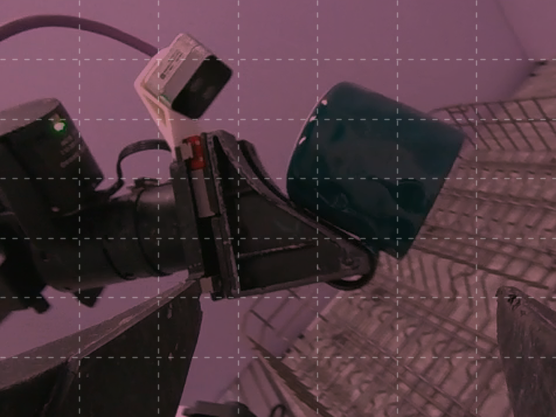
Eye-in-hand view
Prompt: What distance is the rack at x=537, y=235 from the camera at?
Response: about 53.6 cm

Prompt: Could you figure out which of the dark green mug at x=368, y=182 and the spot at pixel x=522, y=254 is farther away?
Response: the spot at pixel x=522, y=254

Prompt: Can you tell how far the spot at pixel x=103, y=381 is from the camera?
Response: about 10.0 cm

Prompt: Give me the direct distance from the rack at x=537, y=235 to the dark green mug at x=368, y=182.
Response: about 36.0 cm

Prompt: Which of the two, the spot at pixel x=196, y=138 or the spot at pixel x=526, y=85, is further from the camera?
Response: the spot at pixel x=526, y=85

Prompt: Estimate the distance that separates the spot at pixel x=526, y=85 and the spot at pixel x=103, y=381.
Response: about 86.9 cm

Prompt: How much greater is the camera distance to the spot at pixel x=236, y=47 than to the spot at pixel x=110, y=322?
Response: about 62.5 cm

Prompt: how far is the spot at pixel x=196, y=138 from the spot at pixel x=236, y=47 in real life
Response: about 47.1 cm

